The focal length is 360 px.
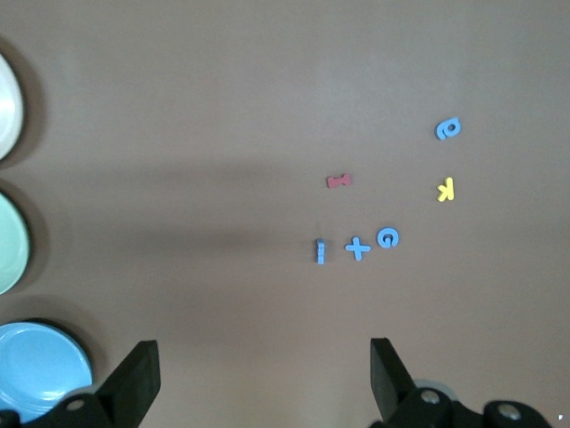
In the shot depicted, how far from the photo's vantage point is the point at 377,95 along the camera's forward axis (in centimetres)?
50.4

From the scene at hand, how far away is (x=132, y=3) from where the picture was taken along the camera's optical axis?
488 millimetres

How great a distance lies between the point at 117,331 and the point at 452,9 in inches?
27.60

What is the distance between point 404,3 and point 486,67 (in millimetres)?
145

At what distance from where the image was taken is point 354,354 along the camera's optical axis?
1.954ft

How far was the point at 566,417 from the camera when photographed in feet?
1.992

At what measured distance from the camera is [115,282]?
0.580 m

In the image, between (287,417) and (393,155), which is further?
(287,417)

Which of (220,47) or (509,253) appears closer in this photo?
(220,47)

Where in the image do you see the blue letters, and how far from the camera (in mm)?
(357, 248), 550 mm

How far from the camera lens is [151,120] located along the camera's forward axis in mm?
522

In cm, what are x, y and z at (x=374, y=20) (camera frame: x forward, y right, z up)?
(48.3, 12.1, 26.2)

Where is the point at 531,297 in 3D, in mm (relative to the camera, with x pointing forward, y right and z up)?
(563, 392, -133)

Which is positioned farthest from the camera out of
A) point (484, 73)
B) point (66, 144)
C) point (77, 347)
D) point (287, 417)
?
point (287, 417)

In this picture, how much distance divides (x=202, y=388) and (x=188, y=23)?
22.68 inches

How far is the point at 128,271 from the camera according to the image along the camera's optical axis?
22.64 inches

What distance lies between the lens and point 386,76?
49.8 cm

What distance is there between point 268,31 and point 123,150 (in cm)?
27.0
